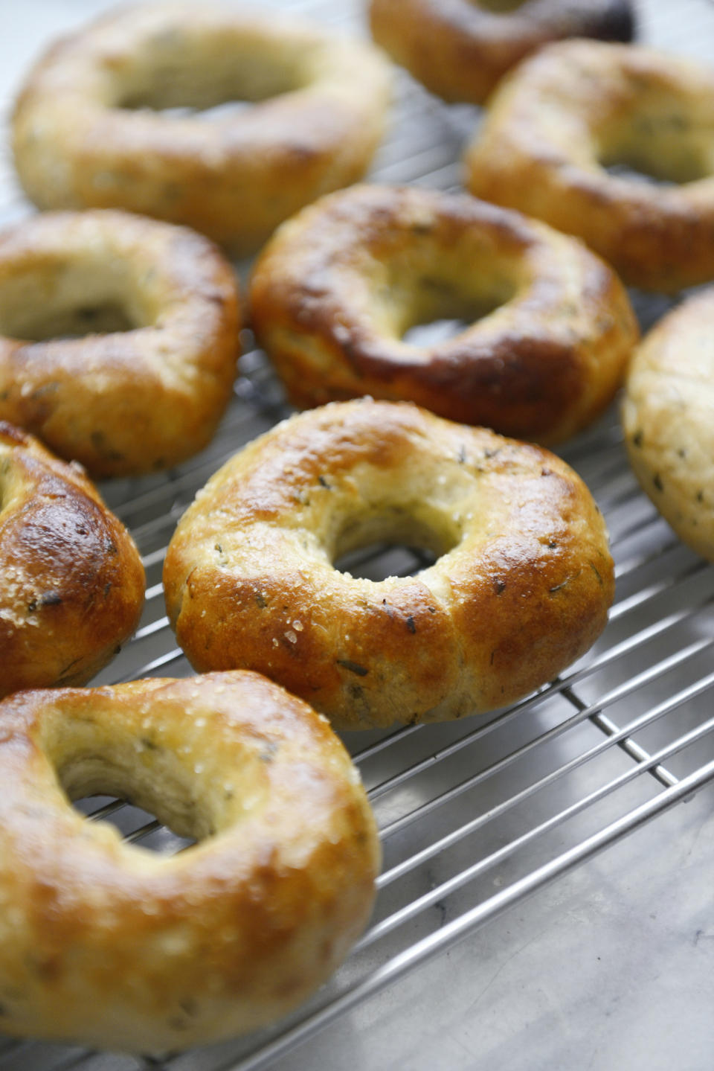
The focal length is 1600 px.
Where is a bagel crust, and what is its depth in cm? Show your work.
Location: (389, 624)
Edge pixels: (167, 560), (610, 573)
Apparent size = √((610 − 167)² + (573 − 560)²) = 443 px
True size ≈ 10.0 cm
Depth = focal length × true size ÷ apparent size = 1600 × 10.0 ÷ 443 = 36.1 cm
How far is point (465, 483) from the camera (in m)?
0.378
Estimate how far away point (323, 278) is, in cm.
42.0
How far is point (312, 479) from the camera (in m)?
0.373
